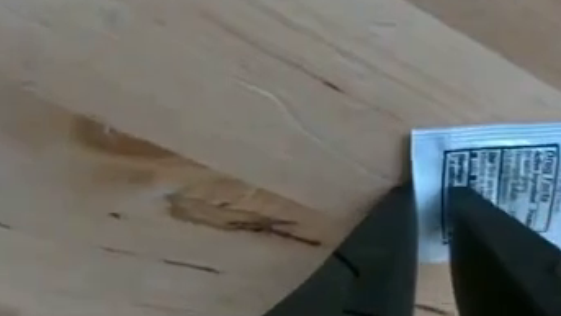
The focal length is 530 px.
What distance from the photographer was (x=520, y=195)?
0.087m

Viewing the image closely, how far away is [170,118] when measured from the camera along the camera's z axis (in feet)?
0.257

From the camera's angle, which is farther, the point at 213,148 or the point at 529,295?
the point at 213,148

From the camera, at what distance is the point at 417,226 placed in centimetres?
8.8

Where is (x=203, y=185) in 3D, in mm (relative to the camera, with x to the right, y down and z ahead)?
(-11, 4, 82)

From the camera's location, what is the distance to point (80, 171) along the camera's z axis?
3.08 inches

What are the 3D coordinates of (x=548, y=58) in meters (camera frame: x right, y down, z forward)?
(0.043, -0.016, 0.077)

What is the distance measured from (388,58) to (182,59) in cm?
2.9

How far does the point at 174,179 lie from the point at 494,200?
0.170ft

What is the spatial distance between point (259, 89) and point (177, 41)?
0.013m

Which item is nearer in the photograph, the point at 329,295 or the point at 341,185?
the point at 329,295

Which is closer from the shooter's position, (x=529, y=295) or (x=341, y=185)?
(x=529, y=295)

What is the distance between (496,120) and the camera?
3.23 inches

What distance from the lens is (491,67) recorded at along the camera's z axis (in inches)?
3.06

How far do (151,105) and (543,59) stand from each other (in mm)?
59

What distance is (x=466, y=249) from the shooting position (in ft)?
0.273

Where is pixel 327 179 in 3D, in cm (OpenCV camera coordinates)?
(0.8, 0.3, 8.4)

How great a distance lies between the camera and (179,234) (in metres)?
0.084

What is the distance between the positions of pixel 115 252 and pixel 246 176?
2.2 centimetres

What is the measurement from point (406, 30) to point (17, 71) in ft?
0.170

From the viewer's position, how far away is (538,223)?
3.55 inches
